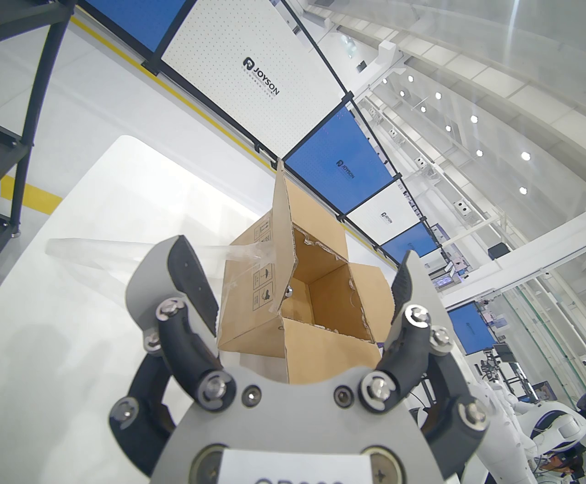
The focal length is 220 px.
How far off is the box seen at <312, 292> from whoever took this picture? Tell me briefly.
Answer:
About 68 cm from the camera.
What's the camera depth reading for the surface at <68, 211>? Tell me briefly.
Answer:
Roughly 32 cm.
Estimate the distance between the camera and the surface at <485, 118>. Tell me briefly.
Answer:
Close to 458 cm.
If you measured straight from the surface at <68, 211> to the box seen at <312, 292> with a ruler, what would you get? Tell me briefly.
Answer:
approx 58 cm
